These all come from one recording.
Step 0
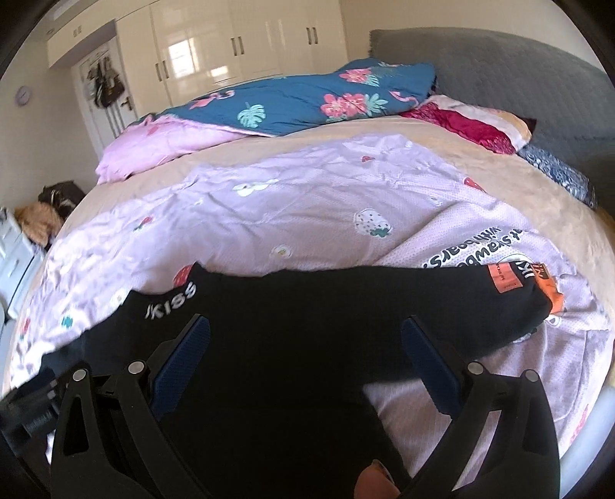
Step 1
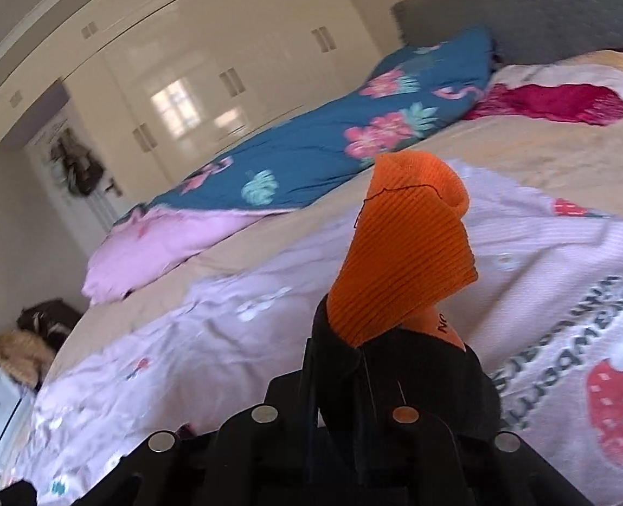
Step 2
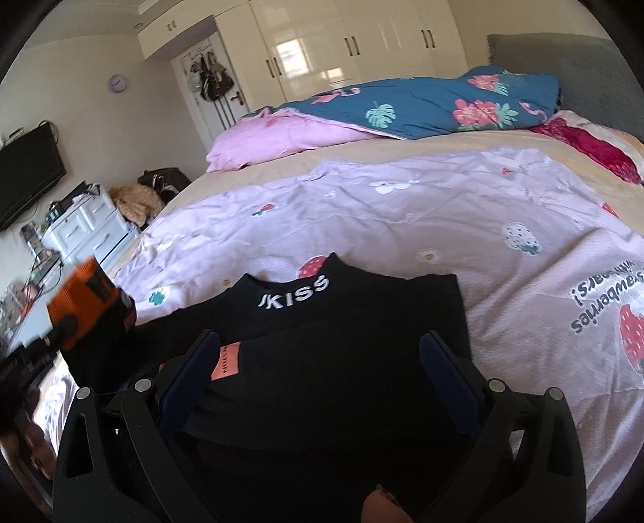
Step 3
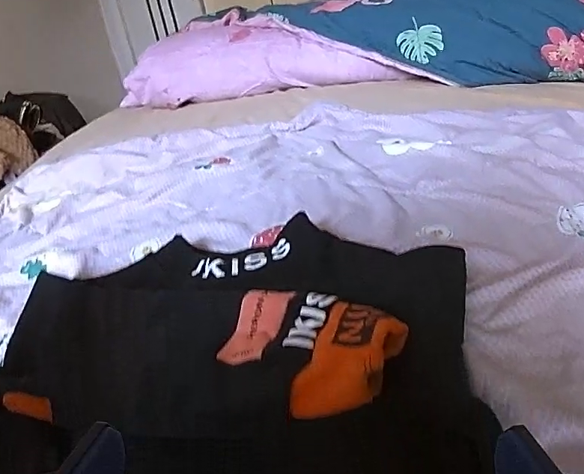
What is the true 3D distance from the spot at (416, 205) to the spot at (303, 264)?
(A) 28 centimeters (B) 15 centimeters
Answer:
(B) 15 centimeters
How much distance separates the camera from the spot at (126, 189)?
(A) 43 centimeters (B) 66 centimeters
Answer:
(B) 66 centimeters
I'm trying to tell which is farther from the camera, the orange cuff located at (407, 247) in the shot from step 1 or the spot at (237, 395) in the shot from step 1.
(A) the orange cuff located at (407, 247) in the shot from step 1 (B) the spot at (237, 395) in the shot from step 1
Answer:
(B) the spot at (237, 395) in the shot from step 1
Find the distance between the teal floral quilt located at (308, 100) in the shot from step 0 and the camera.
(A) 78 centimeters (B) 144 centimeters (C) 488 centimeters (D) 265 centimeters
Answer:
(A) 78 centimeters
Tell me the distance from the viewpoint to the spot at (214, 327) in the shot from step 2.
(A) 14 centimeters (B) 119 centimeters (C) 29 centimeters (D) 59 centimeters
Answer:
(C) 29 centimeters
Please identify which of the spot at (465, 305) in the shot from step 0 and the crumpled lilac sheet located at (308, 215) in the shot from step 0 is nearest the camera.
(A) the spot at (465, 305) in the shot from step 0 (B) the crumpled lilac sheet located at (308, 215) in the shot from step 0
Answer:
(A) the spot at (465, 305) in the shot from step 0
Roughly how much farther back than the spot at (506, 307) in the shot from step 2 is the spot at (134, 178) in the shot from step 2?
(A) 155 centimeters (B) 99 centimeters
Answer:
(A) 155 centimeters
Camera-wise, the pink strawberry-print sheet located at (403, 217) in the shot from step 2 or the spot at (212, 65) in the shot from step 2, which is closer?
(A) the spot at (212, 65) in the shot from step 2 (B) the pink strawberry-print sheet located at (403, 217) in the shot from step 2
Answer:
(B) the pink strawberry-print sheet located at (403, 217) in the shot from step 2
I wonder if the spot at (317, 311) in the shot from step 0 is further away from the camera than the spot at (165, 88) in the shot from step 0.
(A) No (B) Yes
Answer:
(A) No
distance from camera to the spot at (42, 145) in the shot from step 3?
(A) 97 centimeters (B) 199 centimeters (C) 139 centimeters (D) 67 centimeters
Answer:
(B) 199 centimeters
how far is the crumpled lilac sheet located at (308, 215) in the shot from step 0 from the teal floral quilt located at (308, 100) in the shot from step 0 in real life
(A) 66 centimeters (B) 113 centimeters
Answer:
(A) 66 centimeters
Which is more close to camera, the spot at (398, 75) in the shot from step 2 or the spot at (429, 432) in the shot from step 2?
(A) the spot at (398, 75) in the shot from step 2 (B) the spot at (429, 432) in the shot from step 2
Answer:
(B) the spot at (429, 432) in the shot from step 2
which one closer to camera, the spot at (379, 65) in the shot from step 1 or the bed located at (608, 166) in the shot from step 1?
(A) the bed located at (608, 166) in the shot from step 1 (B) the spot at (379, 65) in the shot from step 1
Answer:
(A) the bed located at (608, 166) in the shot from step 1
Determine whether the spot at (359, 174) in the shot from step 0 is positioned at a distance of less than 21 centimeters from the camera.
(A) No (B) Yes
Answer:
(A) No
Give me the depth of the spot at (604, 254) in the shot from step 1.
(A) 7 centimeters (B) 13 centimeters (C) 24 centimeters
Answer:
(C) 24 centimeters
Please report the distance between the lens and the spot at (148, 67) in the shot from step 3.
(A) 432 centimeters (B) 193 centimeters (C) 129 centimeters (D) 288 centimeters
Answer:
(C) 129 centimeters
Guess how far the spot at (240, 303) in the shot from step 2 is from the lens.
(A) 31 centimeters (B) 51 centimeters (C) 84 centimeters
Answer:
(A) 31 centimeters
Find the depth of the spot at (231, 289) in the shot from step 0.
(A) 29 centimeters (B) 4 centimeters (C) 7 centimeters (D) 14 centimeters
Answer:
(A) 29 centimeters
